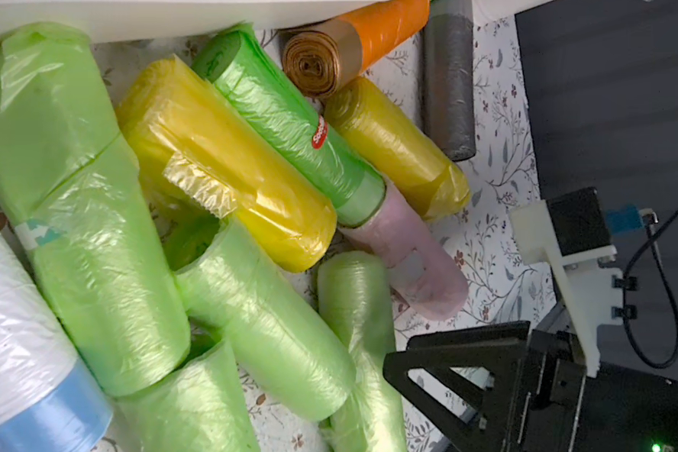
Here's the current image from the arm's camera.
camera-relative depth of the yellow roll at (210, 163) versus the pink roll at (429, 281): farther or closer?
Closer.
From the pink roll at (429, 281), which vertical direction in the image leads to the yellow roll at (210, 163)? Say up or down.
Up.
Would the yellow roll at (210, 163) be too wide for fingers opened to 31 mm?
Yes.
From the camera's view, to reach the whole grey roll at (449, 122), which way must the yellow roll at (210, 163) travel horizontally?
Right.
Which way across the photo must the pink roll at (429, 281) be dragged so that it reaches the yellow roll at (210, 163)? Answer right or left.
Left.
